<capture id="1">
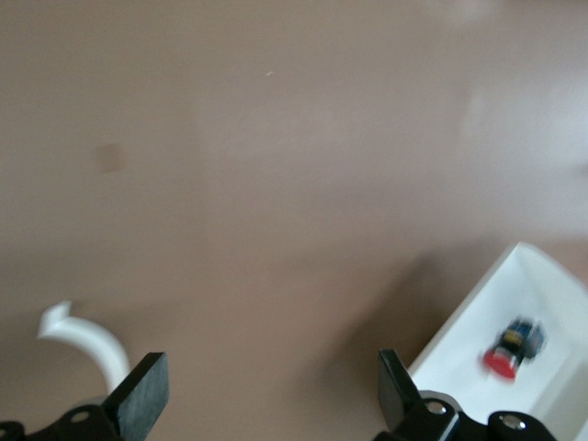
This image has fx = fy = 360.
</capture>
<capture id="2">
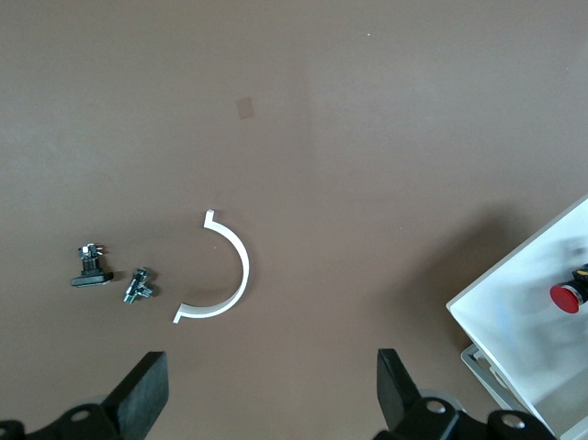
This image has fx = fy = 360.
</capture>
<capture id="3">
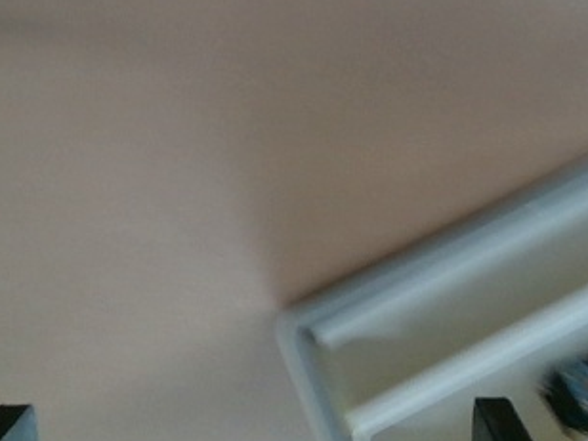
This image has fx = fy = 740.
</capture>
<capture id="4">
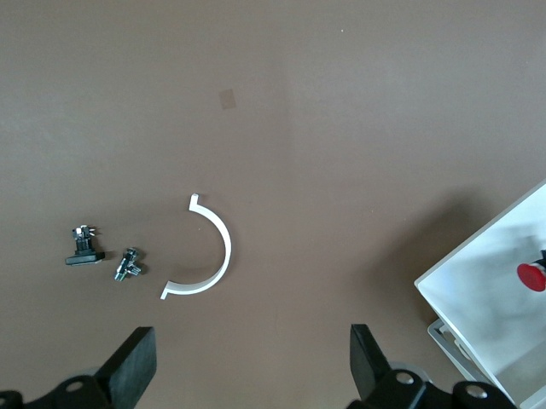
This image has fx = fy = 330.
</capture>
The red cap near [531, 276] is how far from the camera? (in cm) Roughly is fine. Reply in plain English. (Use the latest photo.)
I'd estimate 45 cm.
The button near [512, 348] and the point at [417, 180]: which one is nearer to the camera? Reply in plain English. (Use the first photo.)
The nearer one is the button near [512, 348].
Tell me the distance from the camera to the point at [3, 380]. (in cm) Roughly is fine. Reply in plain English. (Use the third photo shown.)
43 cm from the camera.
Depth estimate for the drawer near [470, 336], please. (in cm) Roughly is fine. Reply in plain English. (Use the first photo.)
Roughly 42 cm.
